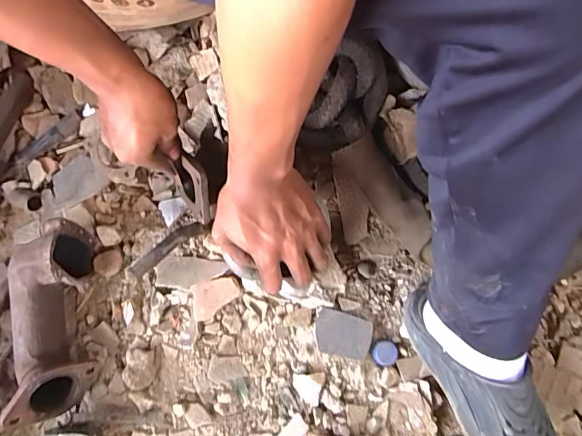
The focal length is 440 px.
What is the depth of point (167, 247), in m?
0.471
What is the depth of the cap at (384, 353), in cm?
58.3
